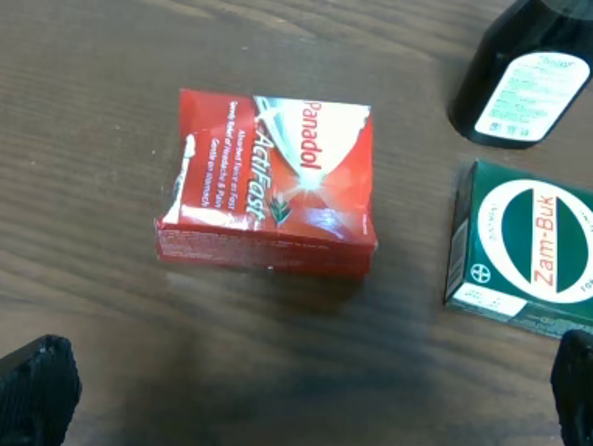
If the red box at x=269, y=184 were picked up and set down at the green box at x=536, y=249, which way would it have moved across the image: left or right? Right
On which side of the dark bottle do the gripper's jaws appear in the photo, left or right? Left
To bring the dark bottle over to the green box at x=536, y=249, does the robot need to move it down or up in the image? Down
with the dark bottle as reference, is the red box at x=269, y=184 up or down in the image Down
